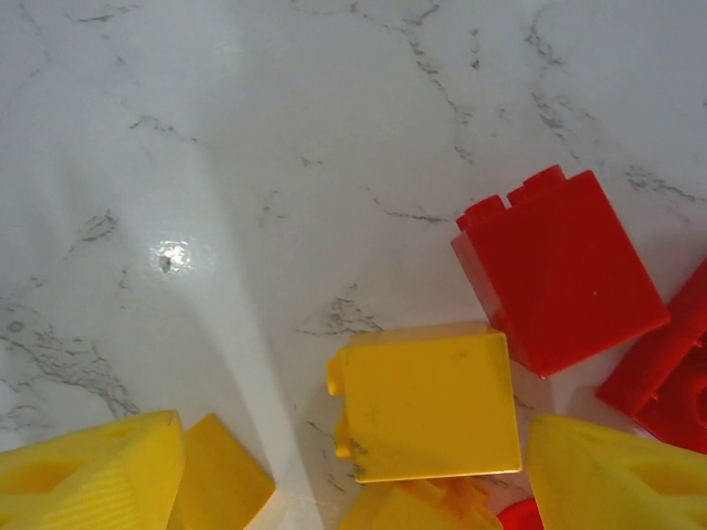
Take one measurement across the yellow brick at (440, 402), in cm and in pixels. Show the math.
True size ≈ 3.9 cm
Opposite edges: (342, 413), (512, 394)
Size in the image = √((512 - 342)² + (413 - 394)²) = 171 px
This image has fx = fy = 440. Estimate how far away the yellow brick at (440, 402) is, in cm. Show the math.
Distance = focal length · true size / size in the image = 440 · 3.9 / 171 = 10.0 cm
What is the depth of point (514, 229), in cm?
9.9
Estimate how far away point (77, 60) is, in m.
0.146
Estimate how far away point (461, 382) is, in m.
0.099
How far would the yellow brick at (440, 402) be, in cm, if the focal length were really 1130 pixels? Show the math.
Distance = focal length · true size / size in the image = 1130 · 3.9 / 171 = 25.8 cm
